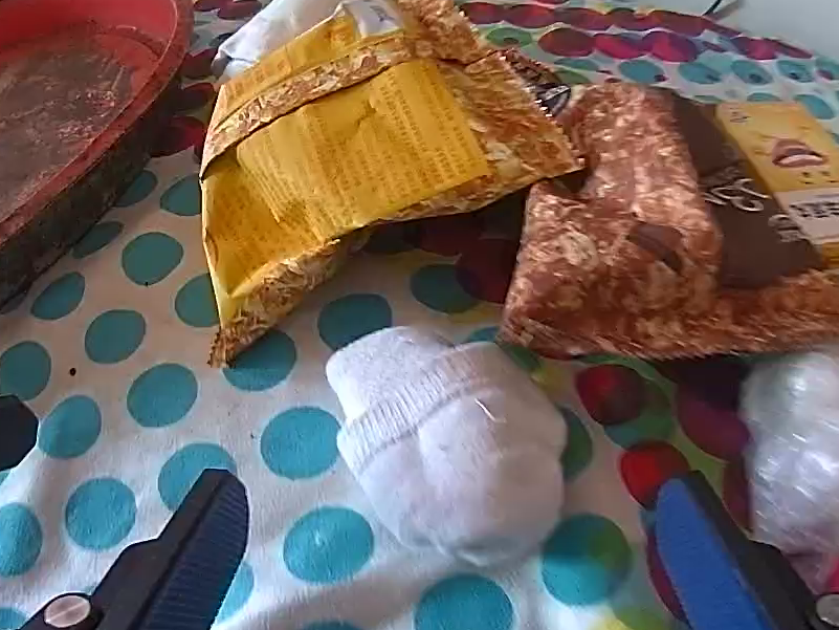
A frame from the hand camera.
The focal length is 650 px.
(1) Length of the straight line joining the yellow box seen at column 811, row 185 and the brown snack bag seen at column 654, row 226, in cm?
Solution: 10.4 cm
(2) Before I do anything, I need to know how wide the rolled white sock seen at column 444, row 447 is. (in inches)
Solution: 2.2 in
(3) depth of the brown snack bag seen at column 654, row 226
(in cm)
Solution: 15.6 cm
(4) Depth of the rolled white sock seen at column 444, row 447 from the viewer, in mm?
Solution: 143 mm
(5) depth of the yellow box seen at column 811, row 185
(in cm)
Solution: 21.2 cm
